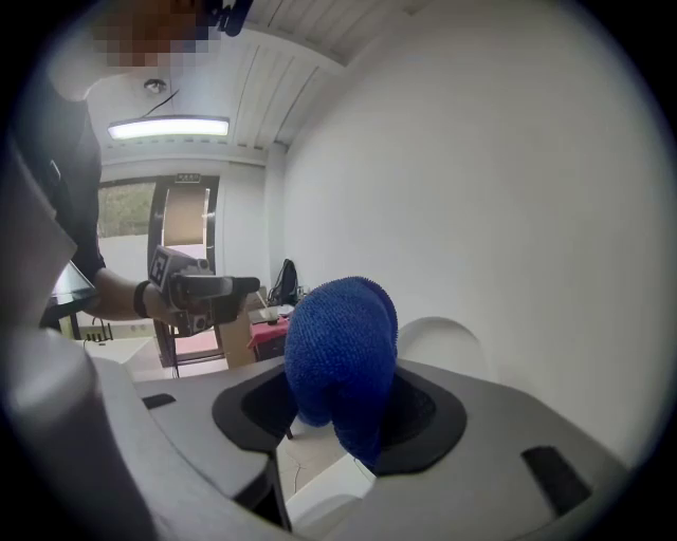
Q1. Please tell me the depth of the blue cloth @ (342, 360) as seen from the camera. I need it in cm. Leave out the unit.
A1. 6.3

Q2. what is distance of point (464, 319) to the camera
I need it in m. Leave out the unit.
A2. 0.344

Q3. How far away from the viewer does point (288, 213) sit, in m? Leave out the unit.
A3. 1.519

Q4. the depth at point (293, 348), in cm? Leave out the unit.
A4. 7.1

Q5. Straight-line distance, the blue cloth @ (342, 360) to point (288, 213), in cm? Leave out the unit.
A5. 166.0

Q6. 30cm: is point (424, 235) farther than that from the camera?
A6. Yes.

